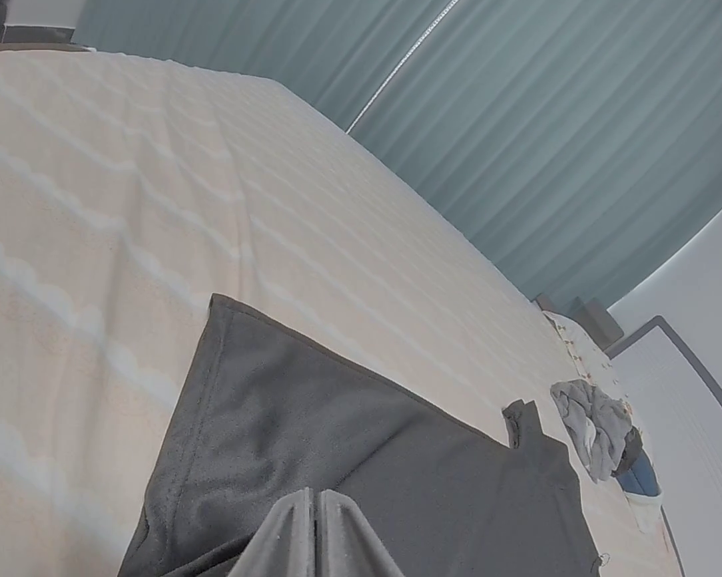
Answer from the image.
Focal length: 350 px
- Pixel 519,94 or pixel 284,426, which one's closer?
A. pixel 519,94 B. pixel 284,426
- B.
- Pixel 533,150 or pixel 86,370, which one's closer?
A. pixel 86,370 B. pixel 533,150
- A.
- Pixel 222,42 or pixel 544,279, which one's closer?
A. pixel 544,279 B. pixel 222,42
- B.
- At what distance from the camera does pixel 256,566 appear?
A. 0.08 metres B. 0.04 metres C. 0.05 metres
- C.
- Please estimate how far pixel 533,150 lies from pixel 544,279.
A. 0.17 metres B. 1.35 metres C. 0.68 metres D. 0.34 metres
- C.
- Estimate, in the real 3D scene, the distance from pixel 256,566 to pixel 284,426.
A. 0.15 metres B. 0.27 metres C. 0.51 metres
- A.
